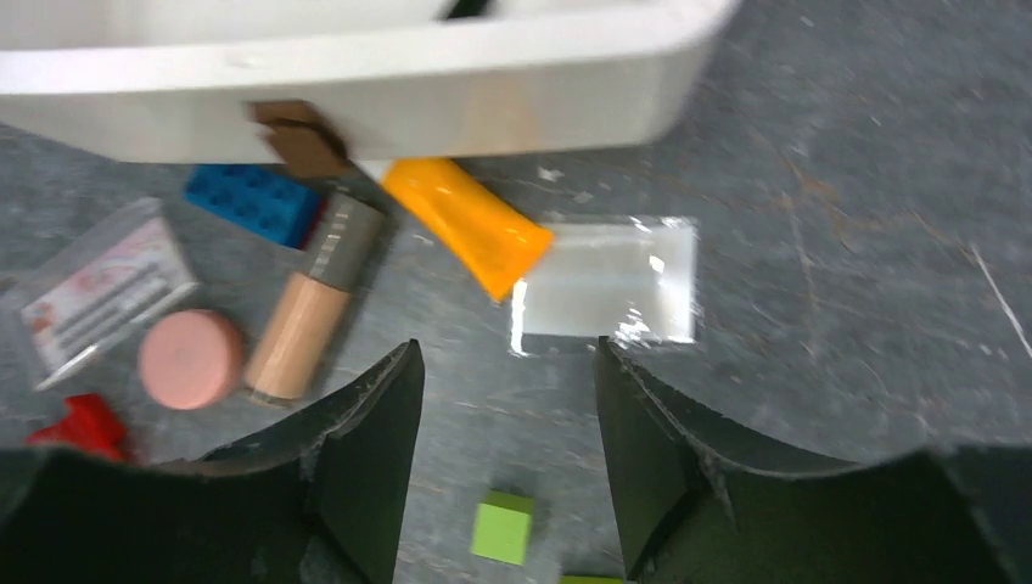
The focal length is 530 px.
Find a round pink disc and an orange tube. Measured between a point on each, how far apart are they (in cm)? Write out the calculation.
Round pink disc: pixel (191, 349), depth ≈ 28.8 cm
Orange tube: pixel (495, 240), depth ≈ 27.2 cm
Gap in the image plane ≈ 17.8 cm
Depth gap = 28.8 - 27.2 = 1.6 cm
Straight-line distance = √(gap in the image plane² + depth gap²) = √(17.8² + 1.6²) = 17.9 cm
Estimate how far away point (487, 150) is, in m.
0.208
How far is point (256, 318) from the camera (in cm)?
30.2
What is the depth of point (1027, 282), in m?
0.248
